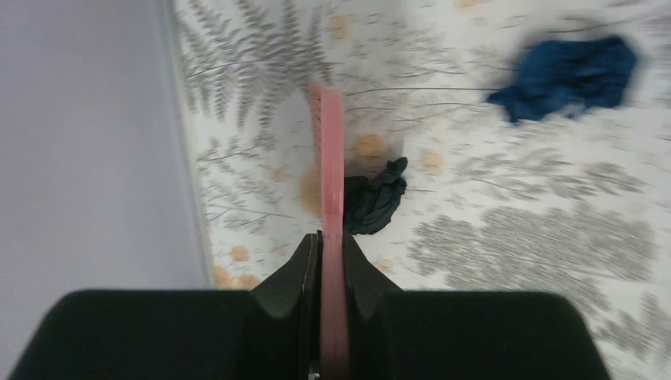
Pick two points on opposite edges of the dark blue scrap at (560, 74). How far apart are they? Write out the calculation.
Physical size ~ 3.4 cm
Endpoints: (554, 40), (566, 105)
Apparent size = sqrt((566 - 554)**2 + (105 - 40)**2) = 66 px
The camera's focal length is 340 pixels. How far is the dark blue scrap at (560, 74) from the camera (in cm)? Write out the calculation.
Depth = focal length * physical size / apparent size = 340 * 3.4 / 66 = 17.5 cm
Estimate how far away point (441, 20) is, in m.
0.198
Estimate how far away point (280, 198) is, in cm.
28.9
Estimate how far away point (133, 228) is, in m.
0.307
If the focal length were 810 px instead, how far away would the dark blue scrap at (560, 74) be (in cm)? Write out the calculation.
Depth = focal length * physical size / apparent size = 810 * 3.4 / 66 = 41.7 cm
